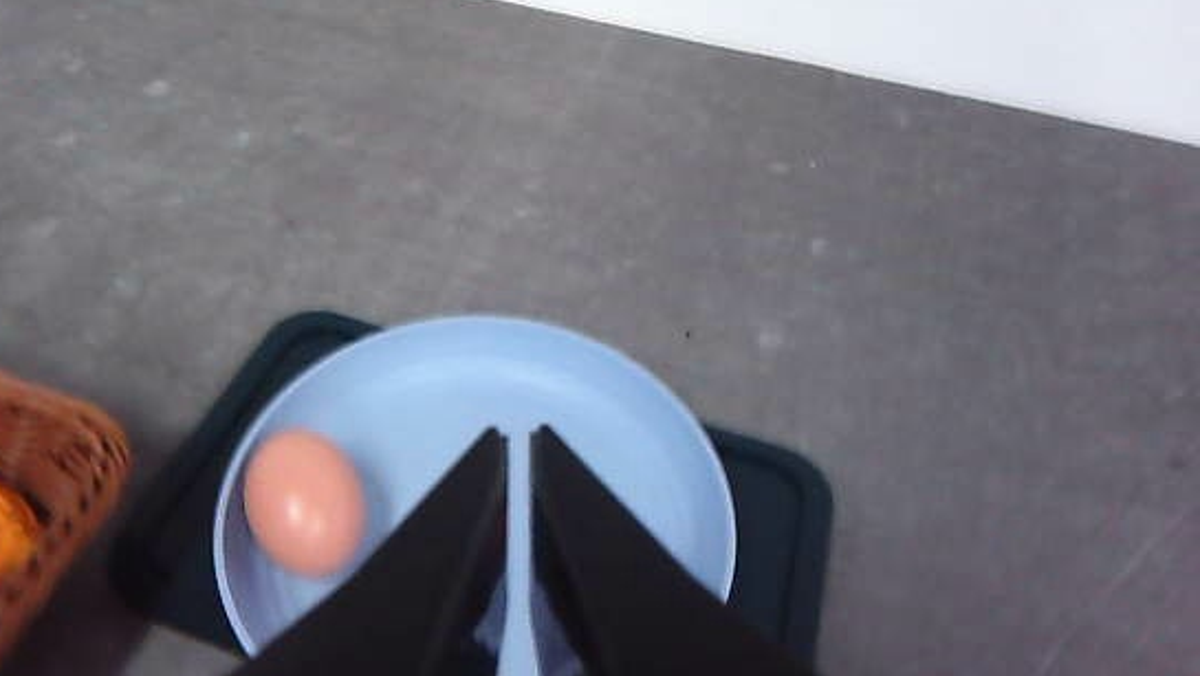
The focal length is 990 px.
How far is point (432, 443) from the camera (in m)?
0.429
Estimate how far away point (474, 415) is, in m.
0.440
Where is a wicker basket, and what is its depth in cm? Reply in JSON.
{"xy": [51, 445], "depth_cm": 37.0}
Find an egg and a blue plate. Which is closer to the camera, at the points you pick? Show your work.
Egg: at (307, 511), depth ≈ 36.6 cm
Blue plate: at (404, 397), depth ≈ 44.1 cm
Compare the depths: 36.6 < 44.1
Closer to the camera: egg
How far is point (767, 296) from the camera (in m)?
0.524
